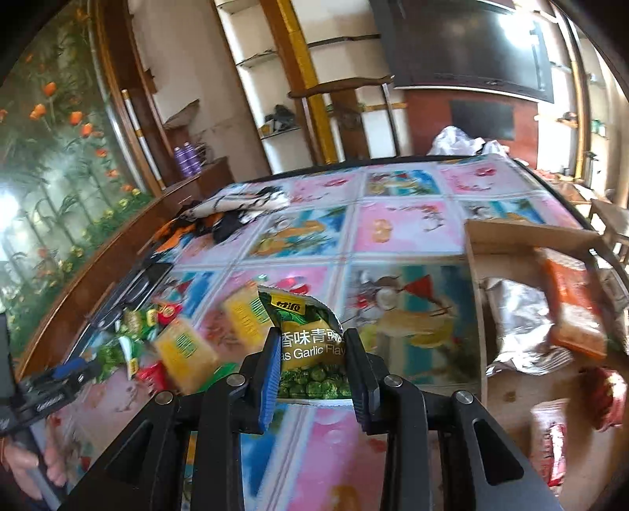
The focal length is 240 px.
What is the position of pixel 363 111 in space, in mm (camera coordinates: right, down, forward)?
(321, -965, 1199)

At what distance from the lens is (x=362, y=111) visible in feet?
3.944

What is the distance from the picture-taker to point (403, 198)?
336 mm

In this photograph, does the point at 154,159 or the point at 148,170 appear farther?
the point at 154,159

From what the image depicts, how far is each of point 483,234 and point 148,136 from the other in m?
1.774

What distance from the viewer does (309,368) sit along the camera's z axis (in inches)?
4.02

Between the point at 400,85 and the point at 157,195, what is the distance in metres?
1.502

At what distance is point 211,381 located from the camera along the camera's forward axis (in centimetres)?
16.5

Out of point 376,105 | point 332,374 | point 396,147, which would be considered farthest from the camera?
point 376,105

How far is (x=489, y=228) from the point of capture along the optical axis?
0.187m

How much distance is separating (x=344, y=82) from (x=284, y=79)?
1.887 ft

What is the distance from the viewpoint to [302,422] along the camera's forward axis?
140mm

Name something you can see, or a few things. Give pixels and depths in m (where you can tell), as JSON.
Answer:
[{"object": "green garlic-flavour pea packet", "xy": [311, 346], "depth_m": 0.106}, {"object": "open brown cardboard box", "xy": [511, 236], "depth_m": 0.179}, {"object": "orange packet", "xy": [574, 307]}, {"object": "crumpled silver bag", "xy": [515, 326]}]

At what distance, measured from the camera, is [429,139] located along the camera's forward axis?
3.929ft

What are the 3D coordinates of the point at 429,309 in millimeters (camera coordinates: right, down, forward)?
(99, 32, 183)

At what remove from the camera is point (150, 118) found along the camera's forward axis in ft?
3.467

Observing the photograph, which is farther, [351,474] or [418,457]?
[351,474]

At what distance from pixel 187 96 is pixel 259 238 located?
5.602ft
